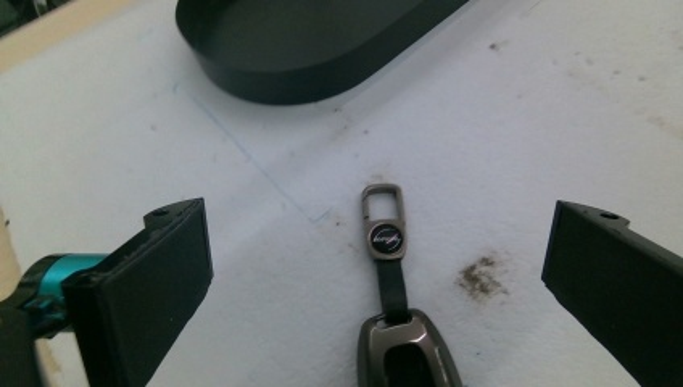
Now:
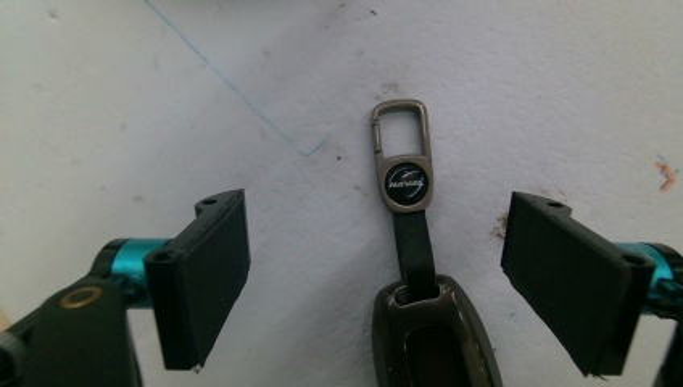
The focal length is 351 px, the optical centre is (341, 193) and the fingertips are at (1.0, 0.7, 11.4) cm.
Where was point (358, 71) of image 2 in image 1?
[354, 167]
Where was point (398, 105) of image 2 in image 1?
[382, 187]
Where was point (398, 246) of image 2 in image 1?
[380, 287]
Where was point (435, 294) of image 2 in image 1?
[408, 320]
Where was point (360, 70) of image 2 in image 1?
[355, 166]
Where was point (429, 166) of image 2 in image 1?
[403, 228]
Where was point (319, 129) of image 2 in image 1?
[325, 204]
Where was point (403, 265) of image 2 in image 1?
[384, 302]
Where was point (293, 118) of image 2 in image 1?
[307, 195]
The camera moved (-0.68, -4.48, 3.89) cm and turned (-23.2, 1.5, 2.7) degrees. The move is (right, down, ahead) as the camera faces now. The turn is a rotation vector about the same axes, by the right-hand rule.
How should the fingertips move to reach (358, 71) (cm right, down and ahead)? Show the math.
Same point in image 1: (354, 167)
Lens distortion: small
With the camera's turn undone = (354, 167) rotated by (23.2, -1.5, -2.7) degrees = (341, 10)
Parallax in y = 10 - 71 = -61 px
Pixels from centre = 10 - 193 = -183 px
Depth = (focal length * move down - pixels from centre * move ahead) / parallax = (351 * (-4.48) - (-183) * 3.89) / (-61) = (-1572.48 - (-711.87)) / (-61) = -860.61 / (-61) = 14.1 cm
Right of the camera = (x - centre x) * depth / focal length = (358 - 341) * 14.1 / 351 = 0.7 cm
Down from the camera = (y - centre y) * depth / focal length = (71 - 193) * 14.1 / 351 = -4.9 cm
Offset = (right, down, depth) - fingertips = (0.7, -4.9, 14.1) - (1.0, 0.7, 11.4) = (-0.3, -5.6, 2.7) cm
Between the fingers? no
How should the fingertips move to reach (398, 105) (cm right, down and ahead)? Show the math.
Same point in image 1: (382, 187)
Lens distortion: small
With the camera's turn undone = (382, 187) rotated by (23.2, -1.5, -2.7) degrees = (372, 34)
Parallax in y = 34 - 105 = -71 px
Pixels from centre = 34 - 193 = -159 px
Depth = (focal length * move down - pixels from centre * move ahead) / parallax = (351 * (-4.48) - (-159) * 3.89) / (-71) = (-1572.48 - (-618.51)) / (-71) = -953.97 / (-71) = 13.4 cm
Right of the camera = (x - centre x) * depth / focal length = (398 - 341) * 13.4 / 351 = 2.2 cm
Down from the camera = (y - centre y) * depth / focal length = (105 - 193) * 13.4 / 351 = -3.4 cm
Offset = (right, down, depth) - fingertips = (2.2, -3.4, 13.4) - (1.0, 0.7, 11.4) = (1.2, -4.1, 2.0) cm
Between the fingers? no
